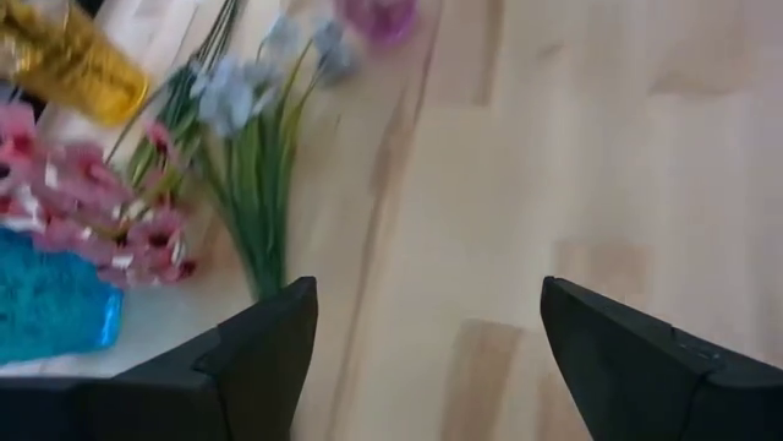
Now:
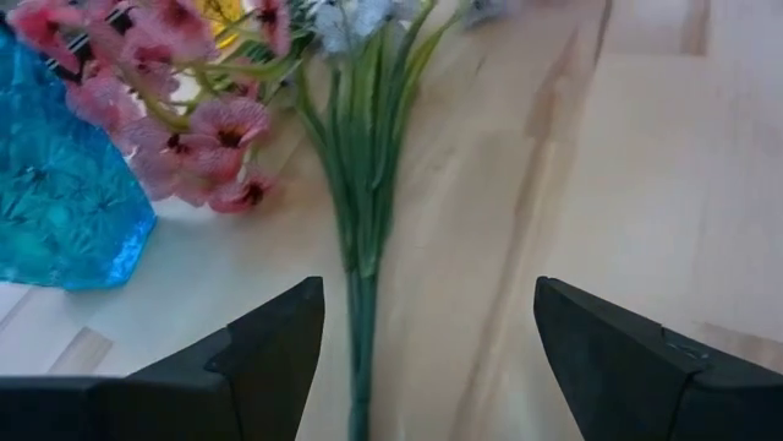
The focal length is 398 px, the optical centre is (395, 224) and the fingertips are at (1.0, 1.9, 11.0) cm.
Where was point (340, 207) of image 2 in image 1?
[248, 272]
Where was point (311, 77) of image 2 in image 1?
[211, 145]
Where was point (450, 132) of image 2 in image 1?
[317, 194]
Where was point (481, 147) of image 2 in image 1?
[337, 210]
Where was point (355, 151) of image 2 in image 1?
[250, 224]
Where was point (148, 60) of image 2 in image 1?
[83, 201]
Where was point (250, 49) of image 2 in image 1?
[149, 150]
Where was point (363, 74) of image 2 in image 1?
[248, 153]
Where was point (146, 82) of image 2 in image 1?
[86, 215]
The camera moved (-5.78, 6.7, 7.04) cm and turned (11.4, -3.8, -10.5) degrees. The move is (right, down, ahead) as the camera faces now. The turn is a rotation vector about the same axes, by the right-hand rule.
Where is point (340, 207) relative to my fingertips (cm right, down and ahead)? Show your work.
In image 1: (248, 272)
Lens distortion: small
With the camera's turn undone = (248, 272) rotated by (-11.4, 3.8, 10.5) degrees = (259, 327)
Shift in y = 327 - 207 = 120 px
Pixels from centre = 327 - 224 = 103 px
Depth = (focal length × move down - pixels from centre × move ahead) / shift = (398 × 6.7 - 103 × 7.04) / 120 = (2666.6 - 725.12) / 120 = 1941.48 / 120 = 16.2 cm
Right of the camera = (x - centre x) × depth / focal length = (340 - 395) × 16.2 / 398 = -2.2 cm
Down from the camera = (y - centre y) × depth / focal length = (207 - 224) × 16.2 / 398 = -0.7 cm
Offset = (right, down, depth) - fingertips = (-2.2, -0.7, 16.2) - (1.0, 1.9, 11.0) = (-3.2, -2.6, 5.2) cm
If I closed now, would that point be between the fingertips? no
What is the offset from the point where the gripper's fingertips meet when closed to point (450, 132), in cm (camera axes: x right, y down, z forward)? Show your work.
In image 1: (317, 194)
Lens distortion: small
With the camera's turn undone = (317, 194) rotated by (-11.4, 3.8, 10.5) degrees = (343, 262)
Shift in y = 262 - 132 = 130 px
Pixels from centre = 262 - 224 = 38 px
Depth = (focal length × move down - pixels from centre × move ahead) / shift = (398 × 6.7 - 38 × 7.04) / 130 = (2666.6 - 267.52) / 130 = 2399.08 / 130 = 18.5 cm
Right of the camera = (x - centre x) × depth / focal length = (450 - 395) × 18.5 / 398 = 2.6 cm
Down from the camera = (y - centre y) × depth / focal length = (132 - 224) × 18.5 / 398 = -4.3 cm
Offset = (right, down, depth) - fingertips = (2.6, -4.3, 18.5) - (1.0, 1.9, 11.0) = (1.6, -6.2, 7.5) cm
If I closed now, would that point be between the fingertips? no
